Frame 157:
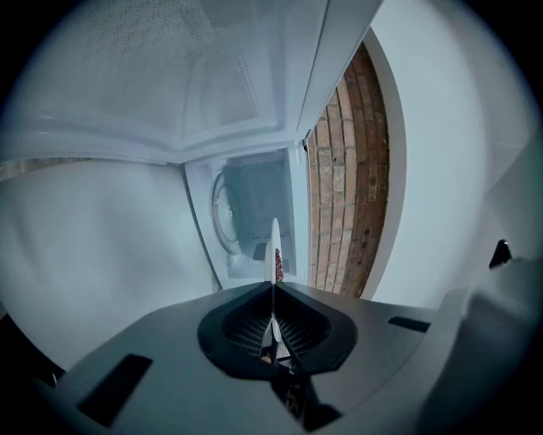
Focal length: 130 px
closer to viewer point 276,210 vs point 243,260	Point 243,260.
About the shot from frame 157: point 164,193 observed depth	17.7 cm.
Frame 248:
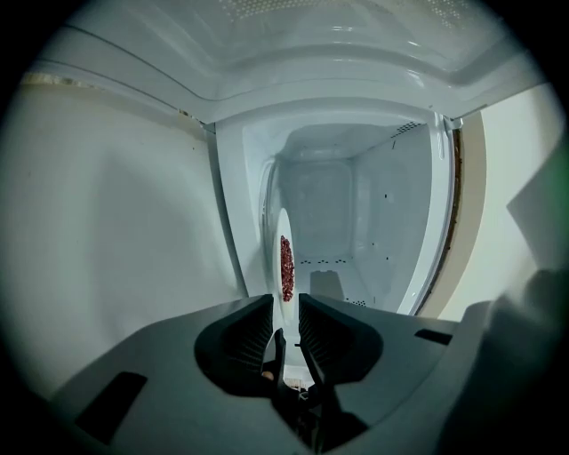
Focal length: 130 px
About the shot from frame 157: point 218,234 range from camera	26.7 cm.
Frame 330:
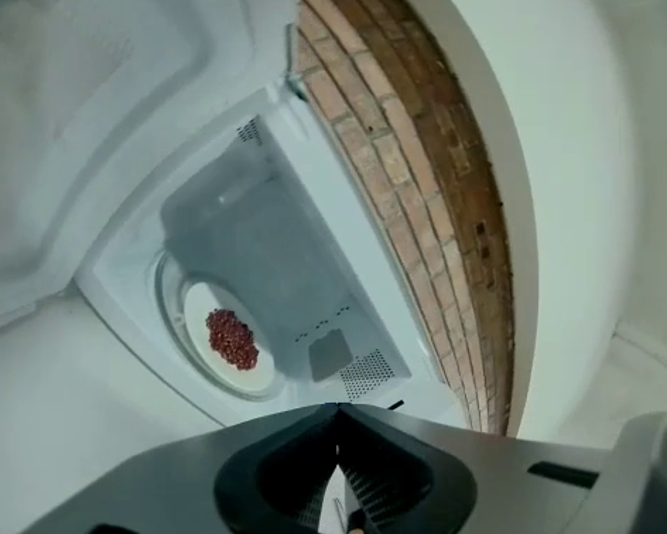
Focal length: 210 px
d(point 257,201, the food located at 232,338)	24.1 cm.
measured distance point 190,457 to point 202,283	26.8 cm.
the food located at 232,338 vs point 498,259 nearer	The food located at 232,338.
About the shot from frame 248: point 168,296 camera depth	6.8 cm.
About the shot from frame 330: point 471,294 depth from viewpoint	58.2 cm.
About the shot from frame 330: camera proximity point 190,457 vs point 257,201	Point 190,457.
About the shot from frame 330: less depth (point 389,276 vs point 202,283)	Point 389,276.
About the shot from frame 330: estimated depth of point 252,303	39.8 cm.
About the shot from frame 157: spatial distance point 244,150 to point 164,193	15.7 cm.
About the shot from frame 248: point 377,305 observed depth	20.5 cm.
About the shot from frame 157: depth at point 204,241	26.1 cm.
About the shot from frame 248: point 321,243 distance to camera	38.2 cm.
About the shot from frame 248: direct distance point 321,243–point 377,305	21.7 cm.
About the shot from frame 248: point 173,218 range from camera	8.1 cm.
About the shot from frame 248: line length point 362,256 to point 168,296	36.5 cm.
